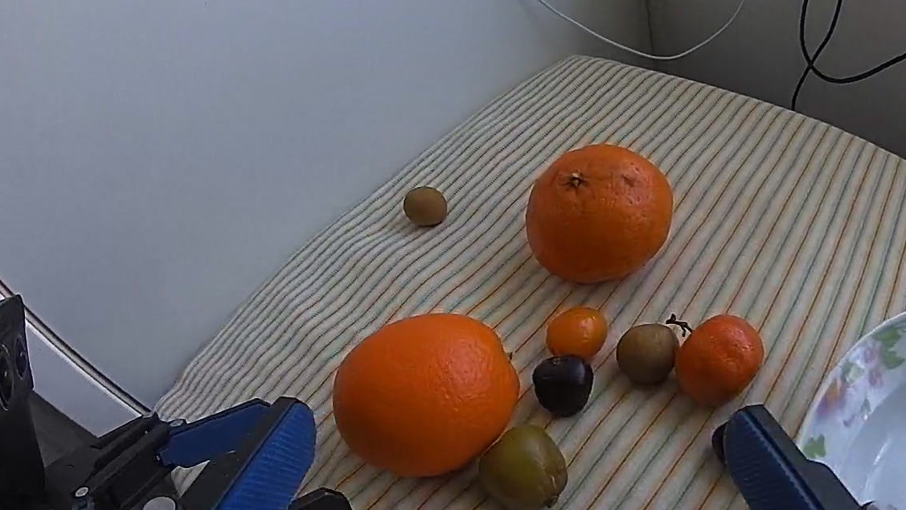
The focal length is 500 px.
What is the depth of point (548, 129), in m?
0.354
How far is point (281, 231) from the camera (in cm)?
32.0
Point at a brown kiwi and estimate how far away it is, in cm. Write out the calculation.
Location: (647, 353)
Edges: (636, 385), (654, 323)
Span in the image = sqrt((654 - 636)**2 + (385 - 323)**2) = 65 px
True span ~ 2.8 cm
Distance from the camera = focal length * true span / span in the image = 500 * 2.8 / 65 = 21.5 cm
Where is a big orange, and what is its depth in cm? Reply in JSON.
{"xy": [426, 393], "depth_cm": 16.9}
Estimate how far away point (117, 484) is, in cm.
13.5
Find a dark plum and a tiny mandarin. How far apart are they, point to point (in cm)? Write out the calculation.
Dark plum: at (563, 385), depth ~ 19.7 cm
Tiny mandarin: at (577, 331), depth ~ 21.4 cm
Offset in the image plane ~ 2.2 cm
Depth offset = 21.4 - 19.7 = 1.7 cm
Total distance = sqrt(offset in the image plane**2 + depth offset**2) = sqrt(2.2**2 + 1.7**2) = 2.8 cm
